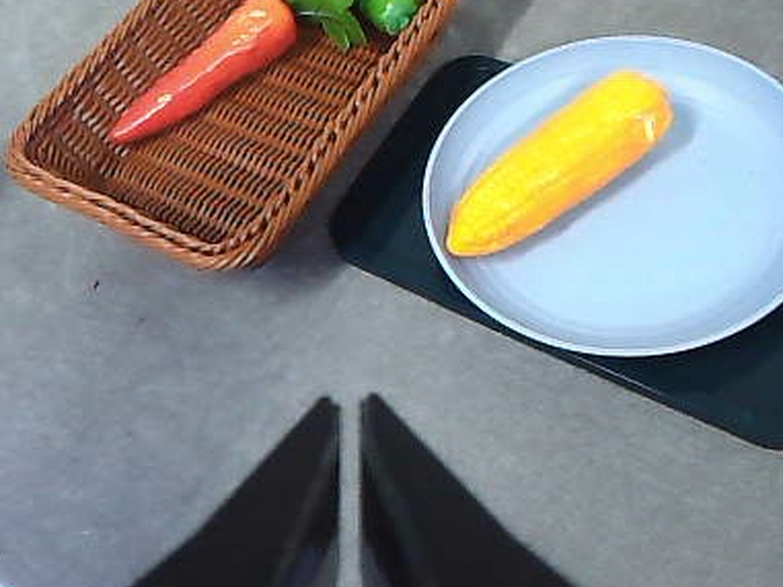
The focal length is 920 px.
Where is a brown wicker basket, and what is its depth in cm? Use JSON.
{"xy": [188, 191], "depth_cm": 55.6}
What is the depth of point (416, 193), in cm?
52.2
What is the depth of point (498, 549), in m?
0.08
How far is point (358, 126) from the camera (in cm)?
49.3
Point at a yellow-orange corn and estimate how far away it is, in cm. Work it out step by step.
Position in the image: (562, 159)
Endpoints: (445, 247), (662, 88)
Span in pixels = √((662 − 445)² + (247 − 88)²) = 269 px
True span ≈ 13.6 cm
Depth = focal length × true span ÷ span in pixels = 920 × 13.6 ÷ 269 = 46.5 cm
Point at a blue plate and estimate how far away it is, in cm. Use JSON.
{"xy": [718, 235], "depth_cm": 45.8}
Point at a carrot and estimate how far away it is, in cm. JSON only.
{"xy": [204, 68], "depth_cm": 57.0}
